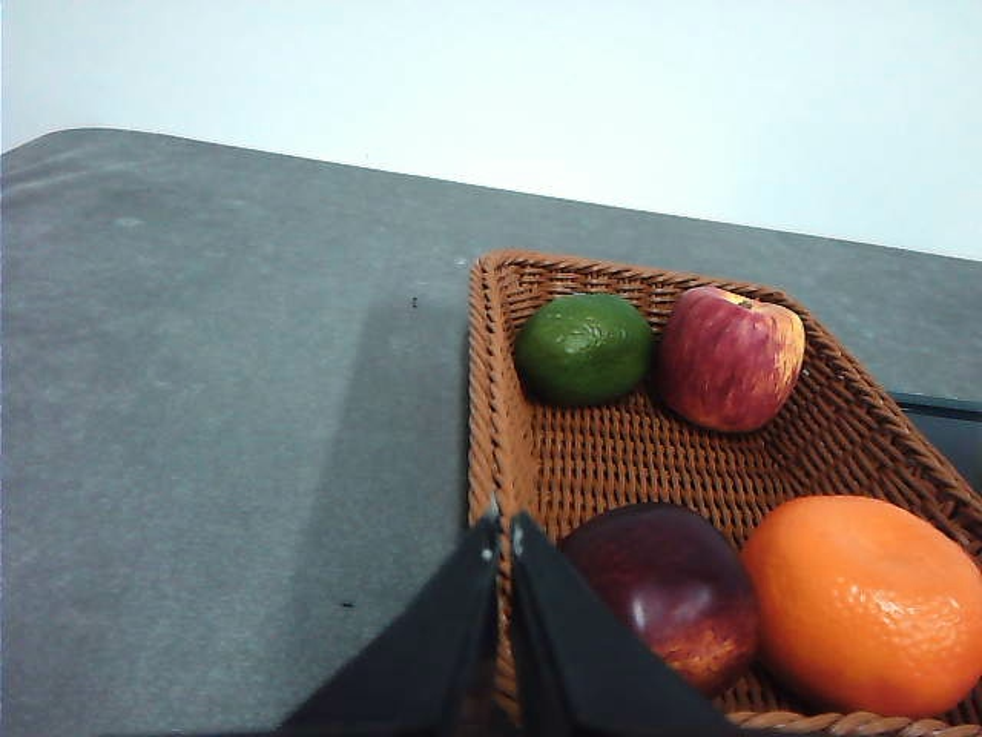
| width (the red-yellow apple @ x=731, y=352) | 6.8cm. |
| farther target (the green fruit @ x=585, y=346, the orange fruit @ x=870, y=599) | The green fruit. |
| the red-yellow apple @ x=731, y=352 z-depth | 33.6cm. |
